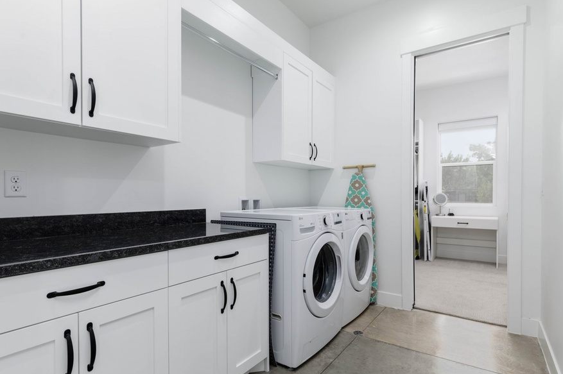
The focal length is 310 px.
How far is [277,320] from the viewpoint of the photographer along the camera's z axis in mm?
1867

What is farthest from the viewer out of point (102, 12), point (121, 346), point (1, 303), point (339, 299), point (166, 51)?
point (339, 299)

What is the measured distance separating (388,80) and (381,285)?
1938 millimetres

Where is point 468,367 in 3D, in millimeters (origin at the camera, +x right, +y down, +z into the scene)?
(1137, 1102, 1811)

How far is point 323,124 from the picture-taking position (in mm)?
3010

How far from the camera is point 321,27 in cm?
337

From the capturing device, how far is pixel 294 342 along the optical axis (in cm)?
180

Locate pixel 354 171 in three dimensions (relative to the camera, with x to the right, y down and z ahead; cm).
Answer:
(73, -15, 308)

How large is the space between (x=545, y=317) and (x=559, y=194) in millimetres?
908

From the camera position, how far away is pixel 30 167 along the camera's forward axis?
140 centimetres

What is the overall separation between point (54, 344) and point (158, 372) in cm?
42

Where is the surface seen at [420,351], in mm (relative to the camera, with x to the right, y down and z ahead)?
(932, 1109, 2009)

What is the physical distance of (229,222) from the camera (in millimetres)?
2052

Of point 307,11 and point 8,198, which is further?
point 307,11

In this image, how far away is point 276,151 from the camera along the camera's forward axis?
2.47 m

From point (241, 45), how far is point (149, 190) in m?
1.11

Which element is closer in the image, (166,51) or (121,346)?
(121,346)

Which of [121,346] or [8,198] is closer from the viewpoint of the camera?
[121,346]

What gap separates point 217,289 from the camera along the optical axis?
4.80 ft

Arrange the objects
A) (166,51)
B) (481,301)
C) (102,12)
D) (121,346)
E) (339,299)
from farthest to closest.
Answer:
1. (481,301)
2. (339,299)
3. (166,51)
4. (102,12)
5. (121,346)

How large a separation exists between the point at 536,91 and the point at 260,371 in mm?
2722

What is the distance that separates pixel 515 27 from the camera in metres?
2.33

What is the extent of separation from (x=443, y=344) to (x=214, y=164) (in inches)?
81.9
